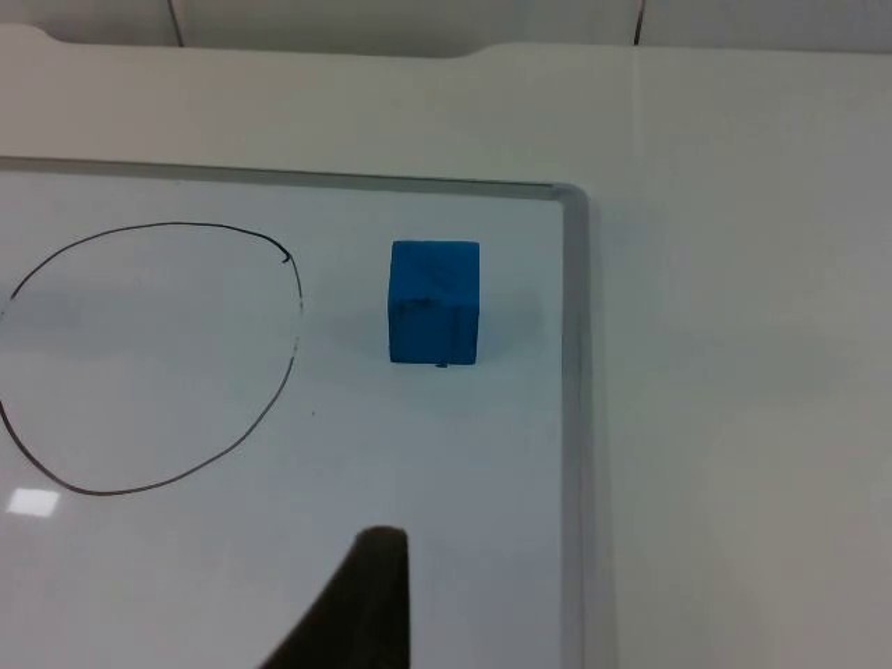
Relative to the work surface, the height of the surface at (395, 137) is 0.0 centimetres.
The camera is 37.1 centimetres above the work surface.
